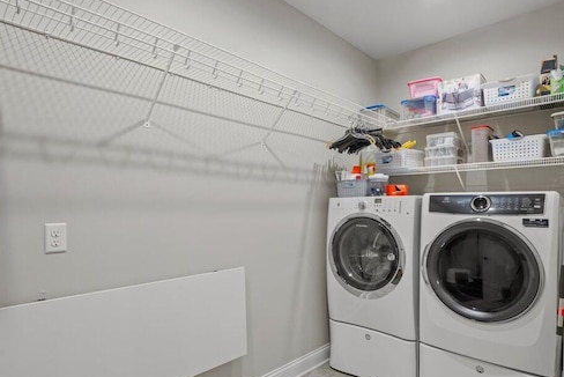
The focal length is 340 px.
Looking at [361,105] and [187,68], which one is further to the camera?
[361,105]

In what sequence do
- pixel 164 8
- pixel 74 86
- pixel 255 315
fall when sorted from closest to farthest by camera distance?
1. pixel 74 86
2. pixel 164 8
3. pixel 255 315

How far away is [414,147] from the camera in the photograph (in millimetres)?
3035

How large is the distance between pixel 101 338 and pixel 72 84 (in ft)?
3.58

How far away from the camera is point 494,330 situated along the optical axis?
1.76m

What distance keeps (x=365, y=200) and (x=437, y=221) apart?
49 cm

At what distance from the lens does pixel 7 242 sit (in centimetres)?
130

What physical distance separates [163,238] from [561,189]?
8.35 feet

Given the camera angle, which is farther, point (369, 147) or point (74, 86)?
point (369, 147)

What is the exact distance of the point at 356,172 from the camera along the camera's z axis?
8.60ft

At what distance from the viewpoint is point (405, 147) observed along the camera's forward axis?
8.76ft

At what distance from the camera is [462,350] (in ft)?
6.08

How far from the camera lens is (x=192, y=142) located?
1.88 meters

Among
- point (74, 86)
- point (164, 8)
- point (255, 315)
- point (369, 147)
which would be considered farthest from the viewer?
point (369, 147)

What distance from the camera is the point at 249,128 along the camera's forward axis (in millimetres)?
2177

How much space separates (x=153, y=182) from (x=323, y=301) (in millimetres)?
1633

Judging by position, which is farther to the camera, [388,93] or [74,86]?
[388,93]

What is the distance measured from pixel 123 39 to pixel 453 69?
2.53 meters

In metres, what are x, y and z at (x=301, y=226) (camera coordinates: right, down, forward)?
(0.14, 0.28, 2.49)

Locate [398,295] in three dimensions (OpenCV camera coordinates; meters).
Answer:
(0.74, 0.69, 2.13)

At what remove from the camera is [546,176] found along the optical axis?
2316 millimetres

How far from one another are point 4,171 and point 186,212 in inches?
30.7

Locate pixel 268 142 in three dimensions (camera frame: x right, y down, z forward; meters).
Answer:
(-0.09, -0.30, 2.29)
